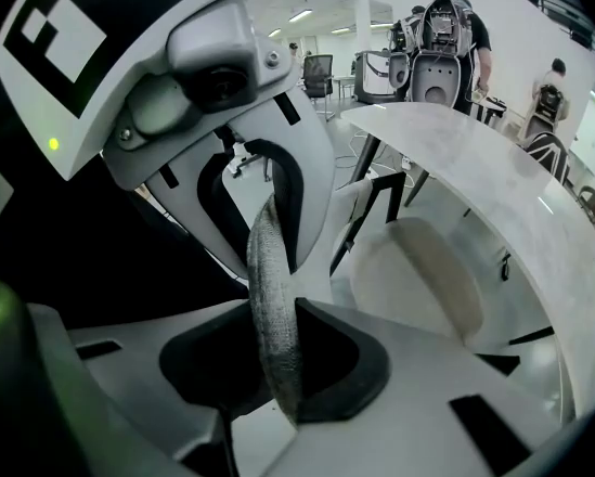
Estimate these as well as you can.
Measured from the camera, the closer of the surface at (379, 133) and the surface at (408, 150) is the surface at (408, 150).
Measured from the camera, the closer of the surface at (364, 81) and the surface at (261, 181) is the surface at (261, 181).
Measured from the camera, the closer of the surface at (405, 210) and the surface at (340, 142) is the surface at (405, 210).
The surface at (257, 160) appears at a camera distance of 1.7 m.
